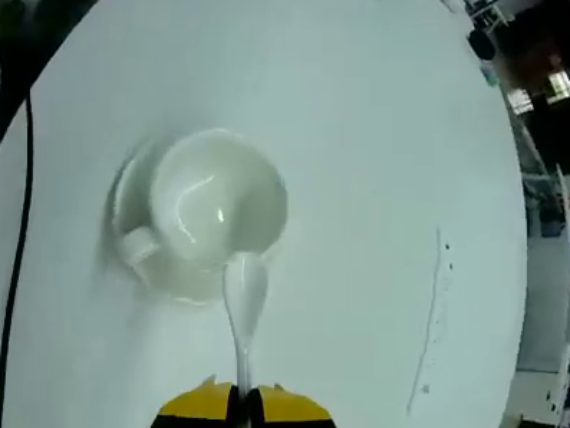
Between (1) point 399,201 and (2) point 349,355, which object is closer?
(2) point 349,355

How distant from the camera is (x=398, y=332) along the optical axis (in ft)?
1.17

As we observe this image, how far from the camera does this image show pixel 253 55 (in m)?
0.33

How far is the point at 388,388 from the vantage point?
33.5 centimetres

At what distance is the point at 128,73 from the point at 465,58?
3.357ft

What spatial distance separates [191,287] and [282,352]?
11.5 centimetres

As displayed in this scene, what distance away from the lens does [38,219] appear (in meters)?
0.18

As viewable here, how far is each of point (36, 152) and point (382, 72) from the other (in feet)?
1.63

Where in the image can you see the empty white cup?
[216, 206]

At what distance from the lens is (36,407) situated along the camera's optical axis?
0.15 meters

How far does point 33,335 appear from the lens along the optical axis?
0.16m

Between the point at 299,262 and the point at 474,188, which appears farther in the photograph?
the point at 474,188

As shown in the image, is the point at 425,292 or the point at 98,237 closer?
the point at 98,237

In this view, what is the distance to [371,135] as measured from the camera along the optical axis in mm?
396

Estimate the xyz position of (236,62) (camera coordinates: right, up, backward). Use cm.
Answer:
(-5.0, 17.4, -31.1)

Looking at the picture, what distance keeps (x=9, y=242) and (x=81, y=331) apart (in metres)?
0.10

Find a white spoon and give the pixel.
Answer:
(244, 313)

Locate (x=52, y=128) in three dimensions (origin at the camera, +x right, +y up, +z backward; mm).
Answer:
(-200, 83, -202)

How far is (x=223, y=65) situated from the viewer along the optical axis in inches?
11.89
